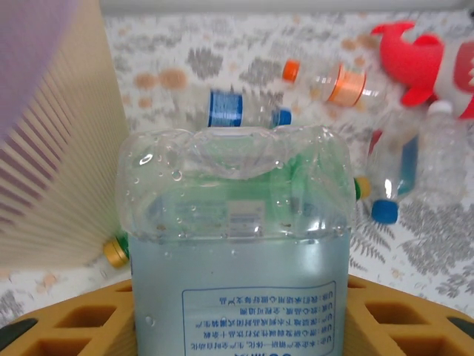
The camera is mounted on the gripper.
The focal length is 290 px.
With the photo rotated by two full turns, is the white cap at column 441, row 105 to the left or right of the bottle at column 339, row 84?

right

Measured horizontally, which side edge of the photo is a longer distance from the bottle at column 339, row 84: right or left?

left

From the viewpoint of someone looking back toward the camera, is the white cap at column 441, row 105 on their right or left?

left

